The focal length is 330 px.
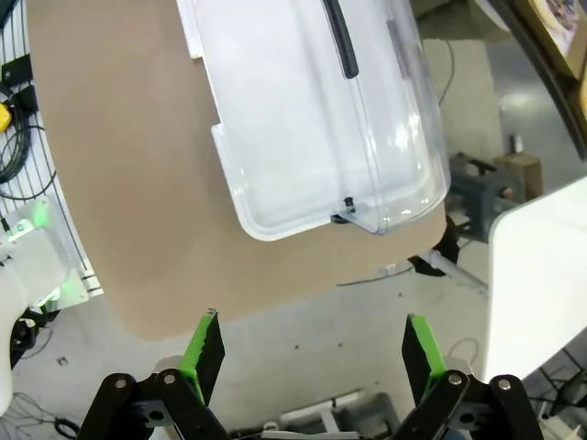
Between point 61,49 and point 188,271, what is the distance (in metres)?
0.409

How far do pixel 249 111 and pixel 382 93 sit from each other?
0.220 m

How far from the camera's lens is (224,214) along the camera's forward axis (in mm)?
481

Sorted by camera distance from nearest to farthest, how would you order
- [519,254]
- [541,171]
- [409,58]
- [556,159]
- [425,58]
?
[409,58]
[425,58]
[519,254]
[541,171]
[556,159]

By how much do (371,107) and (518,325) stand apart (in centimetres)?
80.0

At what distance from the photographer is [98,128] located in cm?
41.0

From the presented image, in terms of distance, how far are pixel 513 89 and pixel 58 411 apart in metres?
3.391

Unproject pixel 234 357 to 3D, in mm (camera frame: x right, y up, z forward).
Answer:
(-311, -668, 1614)

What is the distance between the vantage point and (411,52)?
0.961 feet

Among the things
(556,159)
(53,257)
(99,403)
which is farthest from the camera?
(556,159)

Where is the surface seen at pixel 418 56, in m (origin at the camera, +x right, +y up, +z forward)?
(0.133, 0.184, 0.306)

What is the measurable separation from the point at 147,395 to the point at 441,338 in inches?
84.19

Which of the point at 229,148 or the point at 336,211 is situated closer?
the point at 229,148

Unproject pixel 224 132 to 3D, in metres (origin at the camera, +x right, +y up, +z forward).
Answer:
(-0.094, 0.127, 0.426)

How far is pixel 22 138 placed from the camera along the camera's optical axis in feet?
1.601

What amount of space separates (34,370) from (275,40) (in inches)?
82.90

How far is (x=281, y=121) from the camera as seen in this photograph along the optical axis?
45.6cm

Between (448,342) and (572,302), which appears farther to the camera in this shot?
(448,342)

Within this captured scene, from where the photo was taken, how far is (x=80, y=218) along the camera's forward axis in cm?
43.7

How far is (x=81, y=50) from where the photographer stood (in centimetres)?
37.1

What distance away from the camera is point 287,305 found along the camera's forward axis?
5.241 feet

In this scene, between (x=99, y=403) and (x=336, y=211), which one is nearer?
(x=99, y=403)

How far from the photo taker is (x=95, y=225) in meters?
0.445
